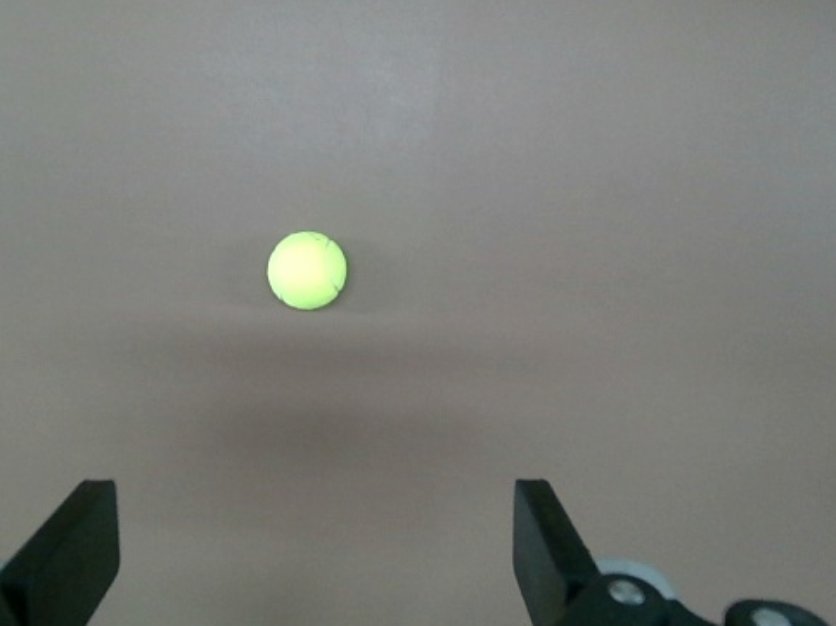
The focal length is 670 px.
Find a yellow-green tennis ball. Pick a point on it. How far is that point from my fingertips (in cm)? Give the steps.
Where the fingertips would meet: at (318, 490), depth ≈ 16.4 cm
Yellow-green tennis ball: at (307, 268), depth ≈ 55.1 cm
Forward = object depth - fingertip depth = 55.1 - 16.4 = 38.7 cm
Right of the fingertips ≈ -3.3 cm
Down from the fingertips ≈ -3.7 cm
Distance = √(forward² + right² + down²) = √(38.7² + (-3.3)² + (-3.7)²) = 39.0 cm
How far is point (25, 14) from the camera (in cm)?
58.1
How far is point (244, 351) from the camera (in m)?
0.606
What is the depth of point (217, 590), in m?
0.622
